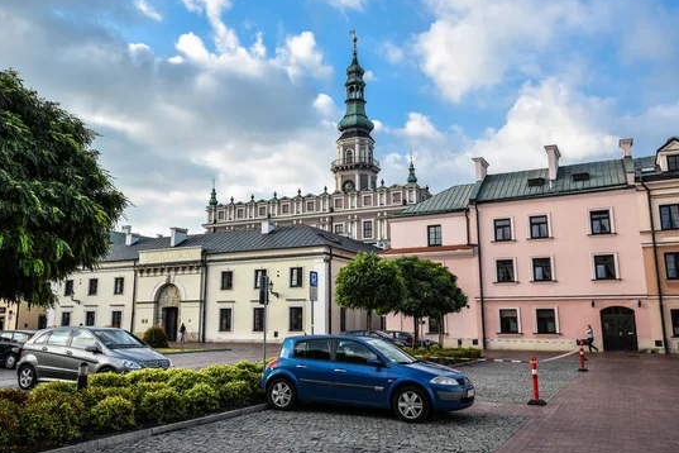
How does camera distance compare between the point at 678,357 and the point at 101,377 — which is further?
the point at 678,357

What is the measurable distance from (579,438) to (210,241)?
39757mm

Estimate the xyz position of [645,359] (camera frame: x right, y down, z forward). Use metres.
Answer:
(14.32, 6.24, 26.01)

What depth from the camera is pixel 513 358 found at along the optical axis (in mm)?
27116

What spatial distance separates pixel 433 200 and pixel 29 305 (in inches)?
1307

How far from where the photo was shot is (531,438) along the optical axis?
9051 millimetres

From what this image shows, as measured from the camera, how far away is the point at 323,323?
37.7m

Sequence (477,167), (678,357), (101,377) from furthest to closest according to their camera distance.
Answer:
(477,167), (678,357), (101,377)

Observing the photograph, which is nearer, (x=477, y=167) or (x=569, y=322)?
(x=569, y=322)

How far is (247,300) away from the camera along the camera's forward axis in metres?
41.1

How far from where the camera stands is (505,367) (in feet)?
71.0

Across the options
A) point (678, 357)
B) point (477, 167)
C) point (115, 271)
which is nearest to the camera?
point (678, 357)

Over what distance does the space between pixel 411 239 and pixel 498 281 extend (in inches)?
264

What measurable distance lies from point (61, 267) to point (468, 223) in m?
30.7

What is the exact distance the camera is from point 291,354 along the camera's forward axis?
11.5 m

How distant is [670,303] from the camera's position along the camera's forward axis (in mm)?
30171

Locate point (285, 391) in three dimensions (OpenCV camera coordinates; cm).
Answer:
(-113, 343, 1144)

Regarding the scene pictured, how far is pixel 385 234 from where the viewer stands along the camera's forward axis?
74.0 meters

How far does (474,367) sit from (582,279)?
14725 mm

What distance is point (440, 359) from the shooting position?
22009mm

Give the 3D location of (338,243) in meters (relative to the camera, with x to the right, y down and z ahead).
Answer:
(-0.10, 1.30, 41.97)

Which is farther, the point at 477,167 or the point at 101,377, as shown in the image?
the point at 477,167

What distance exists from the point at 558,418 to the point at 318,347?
16.2ft
